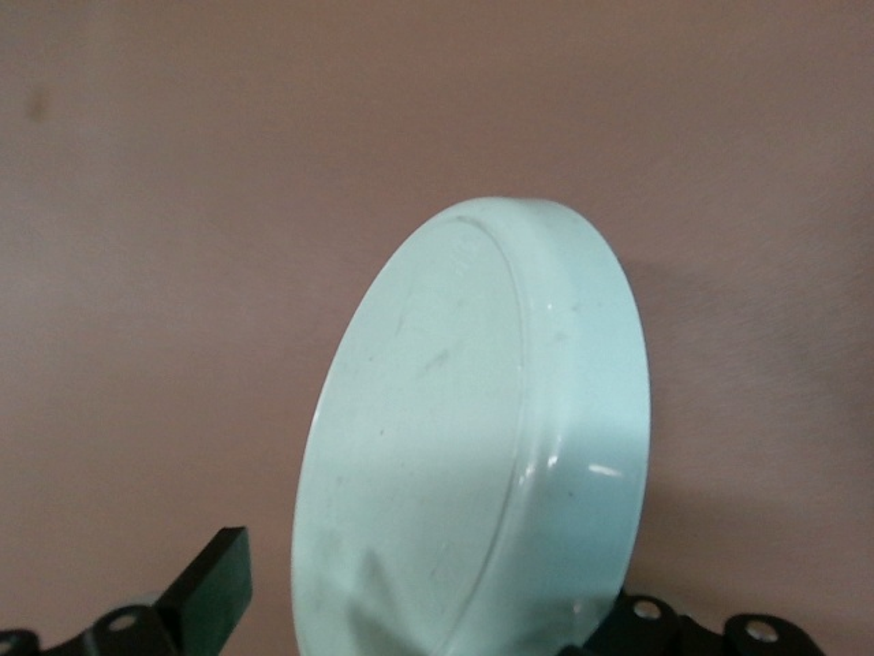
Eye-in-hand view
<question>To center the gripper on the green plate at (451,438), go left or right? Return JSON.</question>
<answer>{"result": "right"}</answer>
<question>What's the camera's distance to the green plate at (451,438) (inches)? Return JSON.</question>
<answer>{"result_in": 4.9}</answer>
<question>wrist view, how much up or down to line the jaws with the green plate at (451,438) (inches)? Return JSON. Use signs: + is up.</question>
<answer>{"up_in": 1.6}</answer>
